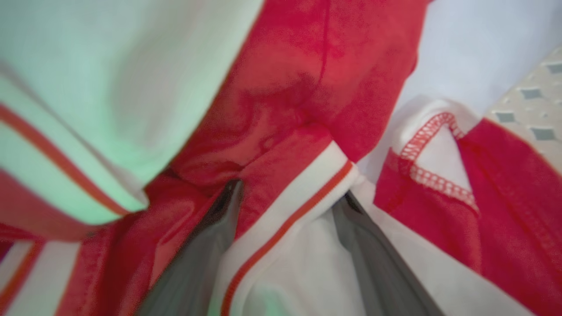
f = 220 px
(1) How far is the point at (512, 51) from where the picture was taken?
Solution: 161 millimeters.
